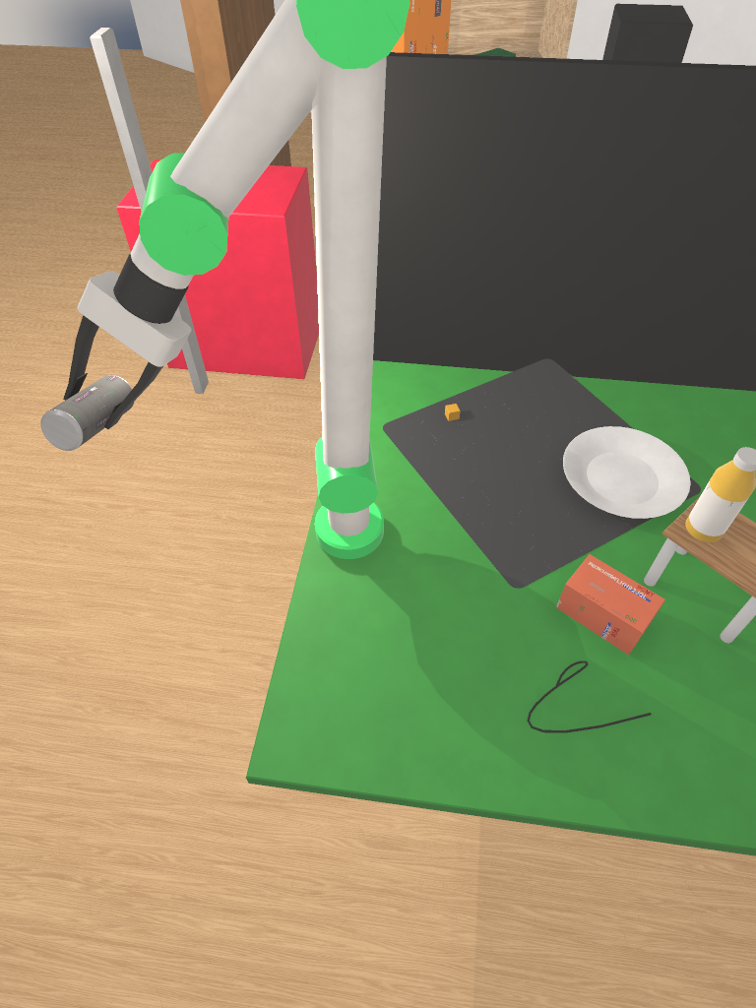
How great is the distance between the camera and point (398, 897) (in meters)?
1.362

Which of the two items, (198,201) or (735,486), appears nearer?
(198,201)

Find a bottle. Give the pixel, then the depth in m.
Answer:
(724, 497), 0.850 m

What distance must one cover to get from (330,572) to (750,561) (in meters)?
0.610

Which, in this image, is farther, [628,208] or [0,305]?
[0,305]

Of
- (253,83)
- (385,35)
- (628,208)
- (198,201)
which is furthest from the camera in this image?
(628,208)

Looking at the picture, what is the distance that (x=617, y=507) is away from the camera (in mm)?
1108

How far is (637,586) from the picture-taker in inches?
37.05

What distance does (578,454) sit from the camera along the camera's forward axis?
1.181 metres

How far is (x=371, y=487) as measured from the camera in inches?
36.88

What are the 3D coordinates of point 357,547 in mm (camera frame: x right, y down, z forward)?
(-32, 70, 1034)

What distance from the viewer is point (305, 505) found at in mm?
2032

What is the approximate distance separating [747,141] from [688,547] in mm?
775

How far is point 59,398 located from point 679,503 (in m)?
2.125

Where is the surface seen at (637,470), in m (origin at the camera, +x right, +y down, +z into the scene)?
(0.467, -0.061, 1.169)

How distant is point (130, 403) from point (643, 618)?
74.3 cm

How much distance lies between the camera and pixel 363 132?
58.2 centimetres

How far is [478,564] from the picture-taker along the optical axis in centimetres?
105.0
